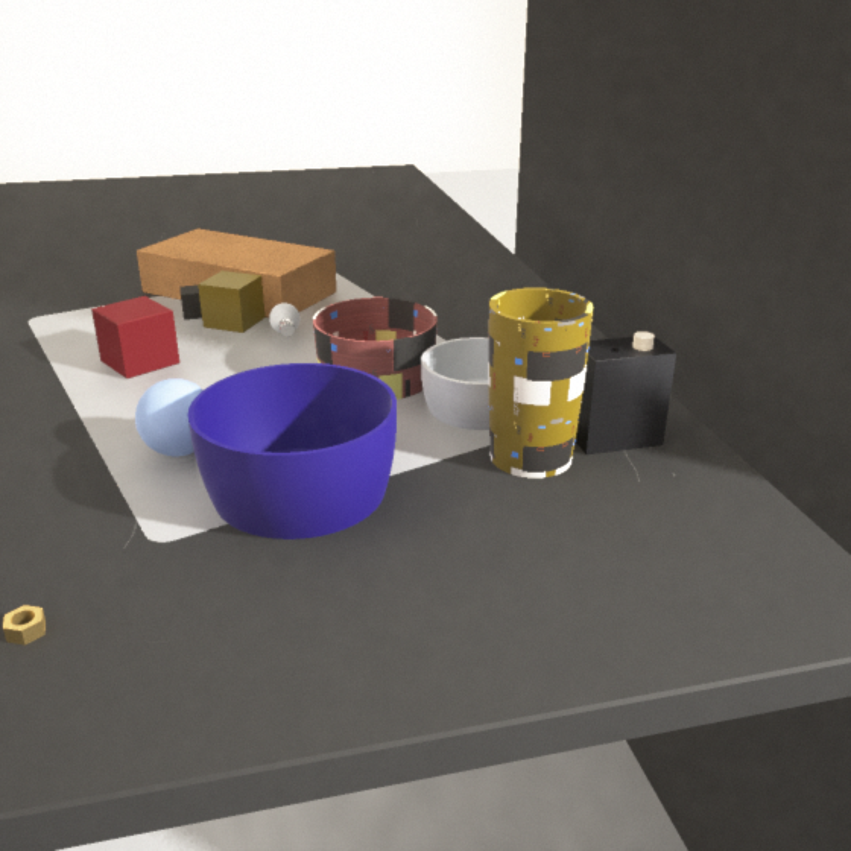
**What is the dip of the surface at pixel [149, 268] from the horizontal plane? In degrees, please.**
90°.

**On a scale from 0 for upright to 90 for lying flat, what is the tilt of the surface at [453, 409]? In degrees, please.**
10°.

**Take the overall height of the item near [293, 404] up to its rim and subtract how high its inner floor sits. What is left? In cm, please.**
6.4 cm.

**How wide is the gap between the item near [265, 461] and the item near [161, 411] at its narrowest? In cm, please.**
1.6 cm.

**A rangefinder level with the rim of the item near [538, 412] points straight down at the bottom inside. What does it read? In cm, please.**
11.5 cm.

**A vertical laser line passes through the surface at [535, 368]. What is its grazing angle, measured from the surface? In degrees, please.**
2°.

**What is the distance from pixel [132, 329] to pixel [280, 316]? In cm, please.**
14.5 cm.

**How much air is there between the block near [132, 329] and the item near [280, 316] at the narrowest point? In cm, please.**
9.7 cm.

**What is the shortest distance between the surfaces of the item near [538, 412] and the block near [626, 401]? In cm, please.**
0.8 cm.

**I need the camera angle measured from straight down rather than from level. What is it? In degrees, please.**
62°.

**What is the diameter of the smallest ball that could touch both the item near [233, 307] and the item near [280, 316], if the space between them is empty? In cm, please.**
2.4 cm.

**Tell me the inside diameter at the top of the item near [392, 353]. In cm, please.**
10.2 cm.

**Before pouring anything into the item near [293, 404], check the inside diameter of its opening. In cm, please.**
12.9 cm.

